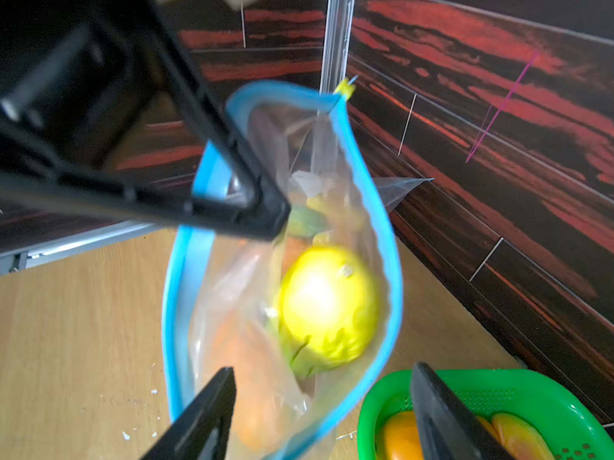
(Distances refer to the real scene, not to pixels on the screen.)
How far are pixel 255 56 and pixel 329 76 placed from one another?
0.171 metres

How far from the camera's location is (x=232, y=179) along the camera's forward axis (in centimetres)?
9.1

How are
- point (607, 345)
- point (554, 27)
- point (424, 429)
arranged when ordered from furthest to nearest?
1. point (607, 345)
2. point (554, 27)
3. point (424, 429)

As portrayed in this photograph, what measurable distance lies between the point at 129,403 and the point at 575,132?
59.8 cm

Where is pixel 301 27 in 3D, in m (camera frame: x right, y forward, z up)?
(-0.009, 0.523, 0.377)

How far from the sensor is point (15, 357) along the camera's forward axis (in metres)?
0.367

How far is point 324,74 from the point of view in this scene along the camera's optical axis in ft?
1.949

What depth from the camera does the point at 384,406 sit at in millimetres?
284

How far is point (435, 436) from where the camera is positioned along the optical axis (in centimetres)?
7.3

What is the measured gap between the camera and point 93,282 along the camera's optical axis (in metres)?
0.447

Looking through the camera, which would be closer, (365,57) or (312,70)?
(365,57)

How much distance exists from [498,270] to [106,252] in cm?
67.0

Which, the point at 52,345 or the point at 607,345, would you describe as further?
the point at 52,345

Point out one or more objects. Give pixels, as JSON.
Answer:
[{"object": "bag", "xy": [229, 305]}]

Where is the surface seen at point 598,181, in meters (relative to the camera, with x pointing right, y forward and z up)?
(0.309, 0.265, 0.048)

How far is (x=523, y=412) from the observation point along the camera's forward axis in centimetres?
30.6

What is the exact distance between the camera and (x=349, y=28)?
530 mm

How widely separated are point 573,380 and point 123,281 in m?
0.697
